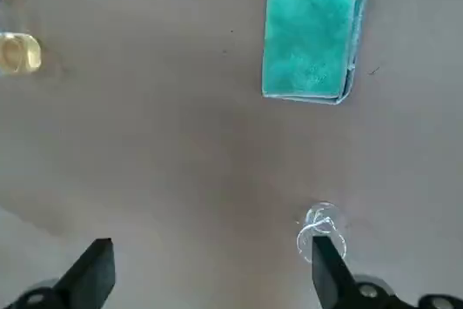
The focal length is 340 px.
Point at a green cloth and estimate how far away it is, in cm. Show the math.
Pixel: (313, 16)
Opposite edges: (265, 35), (357, 45)
Size in the image = sqrt((357 - 265)^2 + (45 - 35)^2) = 93 px
True size ≈ 11.5 cm
Depth = focal length * true size / size in the image = 340 * 11.5 / 93 = 42.0 cm
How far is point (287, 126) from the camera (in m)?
0.468
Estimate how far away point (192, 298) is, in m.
0.581
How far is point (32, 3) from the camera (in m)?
0.570
